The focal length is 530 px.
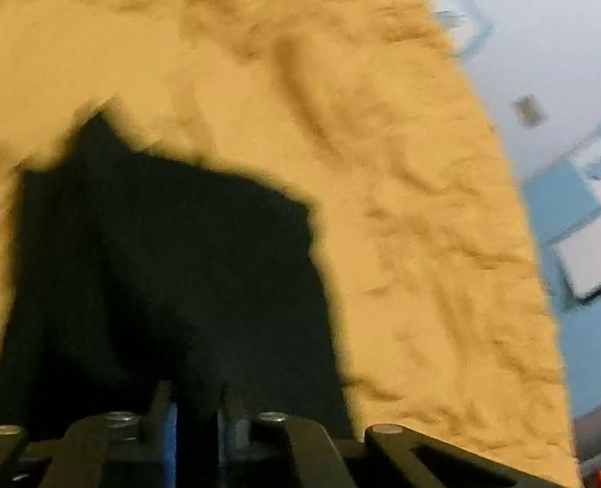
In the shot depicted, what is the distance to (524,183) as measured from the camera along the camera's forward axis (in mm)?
2520

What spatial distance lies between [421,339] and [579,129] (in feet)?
7.182

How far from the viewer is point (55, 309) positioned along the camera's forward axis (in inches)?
9.40

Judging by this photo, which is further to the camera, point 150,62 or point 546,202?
point 546,202

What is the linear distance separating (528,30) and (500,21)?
0.143 m

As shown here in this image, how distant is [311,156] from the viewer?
0.715m

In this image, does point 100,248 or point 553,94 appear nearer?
point 100,248

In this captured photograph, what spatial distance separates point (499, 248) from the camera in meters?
0.894

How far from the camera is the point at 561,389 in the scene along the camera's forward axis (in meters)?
0.797

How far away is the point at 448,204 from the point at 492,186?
15.5 cm

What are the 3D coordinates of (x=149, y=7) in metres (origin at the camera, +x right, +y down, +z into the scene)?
(-0.176, -0.299, 0.591)

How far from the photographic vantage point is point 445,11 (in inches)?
75.75

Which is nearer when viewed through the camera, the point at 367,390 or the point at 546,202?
the point at 367,390

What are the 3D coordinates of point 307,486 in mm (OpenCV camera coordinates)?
(2, 38, 76)

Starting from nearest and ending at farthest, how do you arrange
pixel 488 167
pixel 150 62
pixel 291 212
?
1. pixel 291 212
2. pixel 150 62
3. pixel 488 167

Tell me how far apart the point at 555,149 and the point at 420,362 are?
7.208 ft

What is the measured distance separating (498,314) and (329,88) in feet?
1.441

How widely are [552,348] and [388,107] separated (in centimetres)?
50.1

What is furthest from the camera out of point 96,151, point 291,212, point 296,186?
point 296,186

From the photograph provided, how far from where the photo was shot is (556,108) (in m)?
2.240

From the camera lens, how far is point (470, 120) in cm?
109.4

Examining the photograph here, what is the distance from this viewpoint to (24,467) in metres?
0.079

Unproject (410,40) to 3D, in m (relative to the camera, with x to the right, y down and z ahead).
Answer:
(0.282, -0.491, 1.197)
